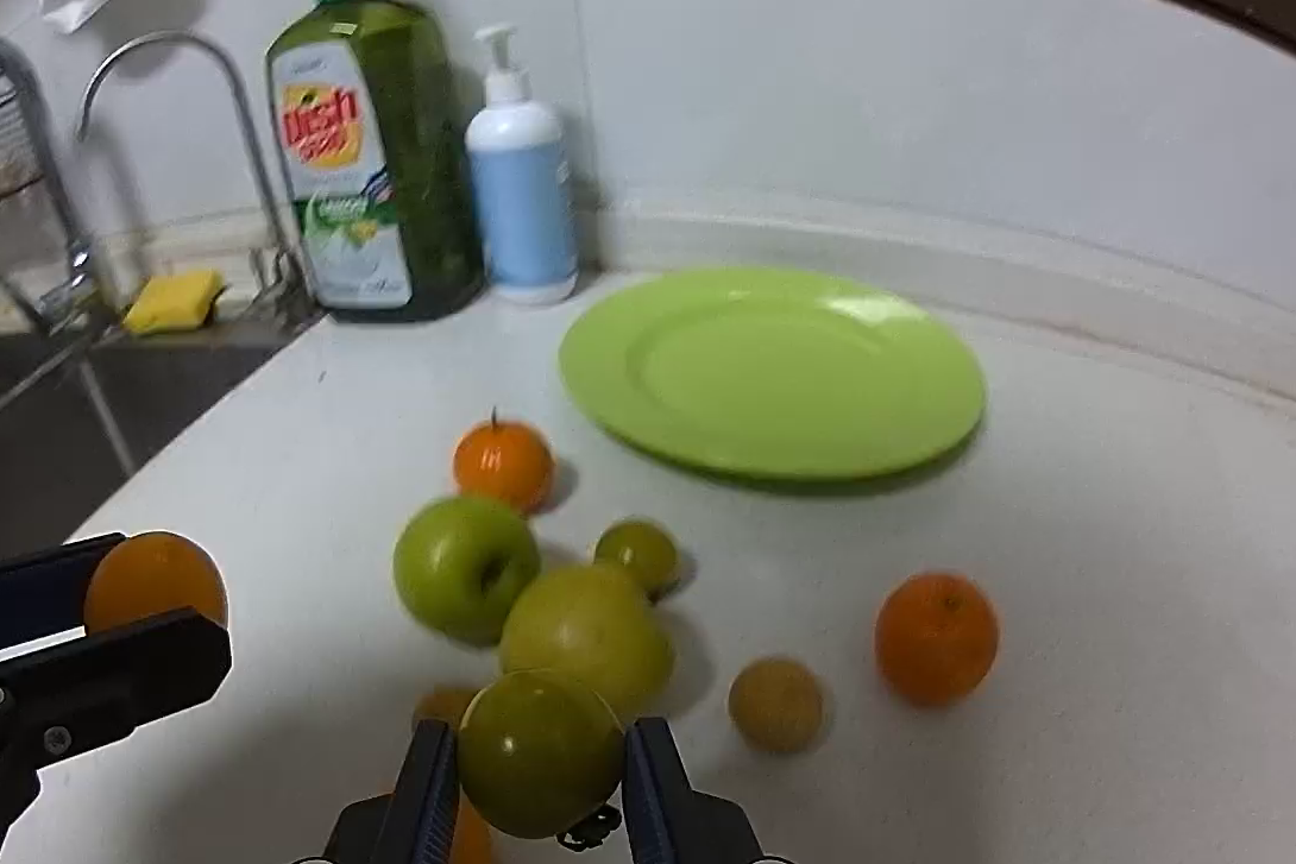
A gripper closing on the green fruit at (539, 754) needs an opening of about 2.7 centimeters.
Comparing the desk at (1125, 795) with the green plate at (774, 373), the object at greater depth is the green plate.
